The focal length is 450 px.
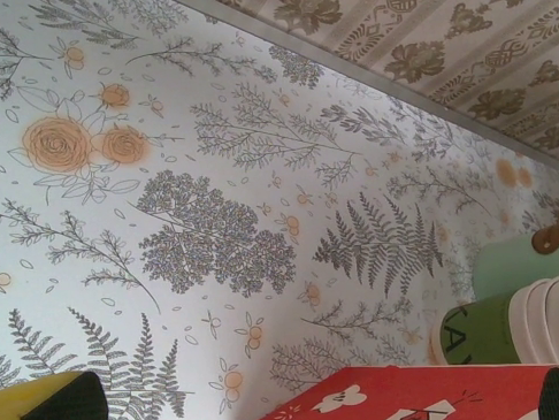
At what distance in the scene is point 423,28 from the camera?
0.45 meters

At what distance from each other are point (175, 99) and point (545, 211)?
49.7 centimetres

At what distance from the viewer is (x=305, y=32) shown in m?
0.47

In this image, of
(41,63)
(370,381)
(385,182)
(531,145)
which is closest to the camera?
(370,381)

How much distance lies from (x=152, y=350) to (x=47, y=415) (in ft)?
0.75

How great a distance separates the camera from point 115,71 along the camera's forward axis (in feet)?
1.13

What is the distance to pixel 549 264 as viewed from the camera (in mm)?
392

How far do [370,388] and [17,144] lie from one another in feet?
0.91

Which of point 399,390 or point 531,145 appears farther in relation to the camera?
point 531,145

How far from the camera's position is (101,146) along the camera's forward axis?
32.3 centimetres

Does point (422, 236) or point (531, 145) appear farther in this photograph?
point (531, 145)

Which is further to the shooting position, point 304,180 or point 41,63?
point 304,180

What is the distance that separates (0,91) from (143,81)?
93mm

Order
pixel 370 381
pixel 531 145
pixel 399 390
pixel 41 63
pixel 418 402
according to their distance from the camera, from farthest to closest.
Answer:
pixel 531 145, pixel 41 63, pixel 370 381, pixel 399 390, pixel 418 402

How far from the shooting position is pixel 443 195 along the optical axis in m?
0.48

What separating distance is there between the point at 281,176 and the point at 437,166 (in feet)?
0.67

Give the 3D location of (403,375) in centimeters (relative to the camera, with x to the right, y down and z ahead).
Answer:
(8.1, 10.9, 28.5)

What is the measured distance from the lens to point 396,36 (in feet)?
1.52

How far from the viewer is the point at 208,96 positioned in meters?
0.38

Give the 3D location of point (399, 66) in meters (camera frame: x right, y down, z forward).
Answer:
(0.137, -0.163, 0.504)

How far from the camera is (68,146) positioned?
0.31 metres

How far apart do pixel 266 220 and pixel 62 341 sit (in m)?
0.17

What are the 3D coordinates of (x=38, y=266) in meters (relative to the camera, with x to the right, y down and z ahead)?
(-0.146, 0.035, 0.281)
